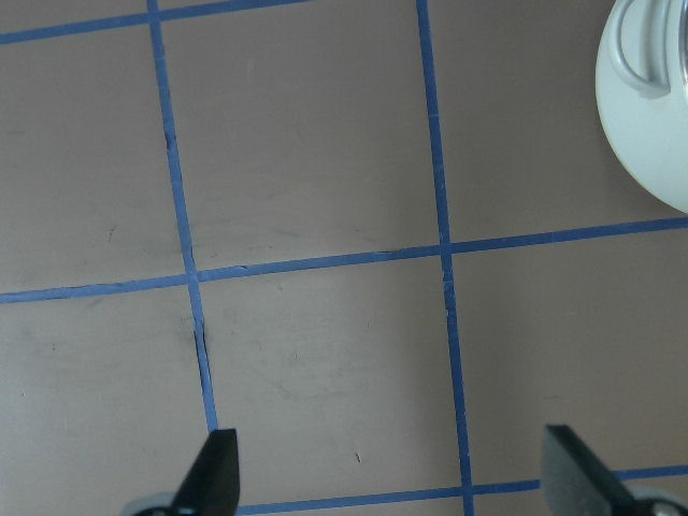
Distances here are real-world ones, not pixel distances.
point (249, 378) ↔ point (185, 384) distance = 64 mm.
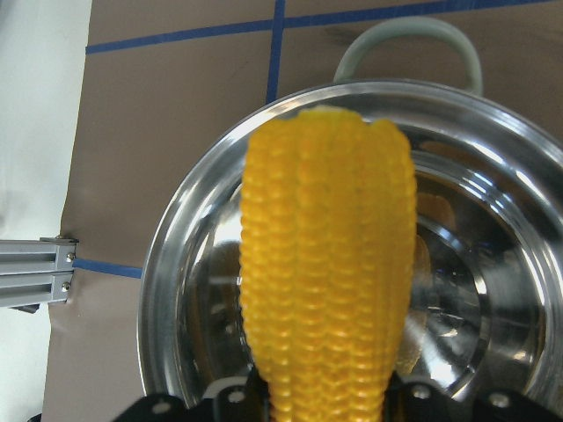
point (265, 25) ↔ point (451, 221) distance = 245 mm.
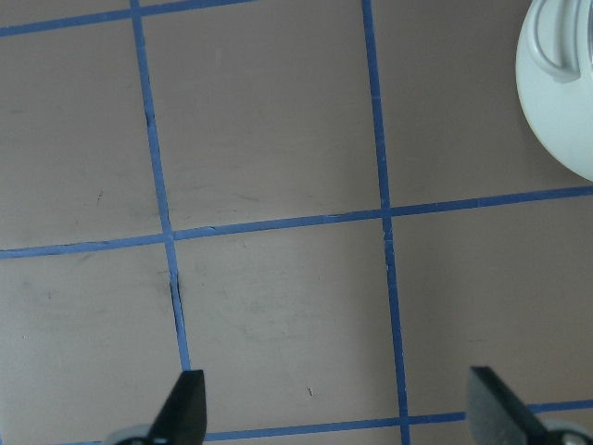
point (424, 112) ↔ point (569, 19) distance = 151 mm.
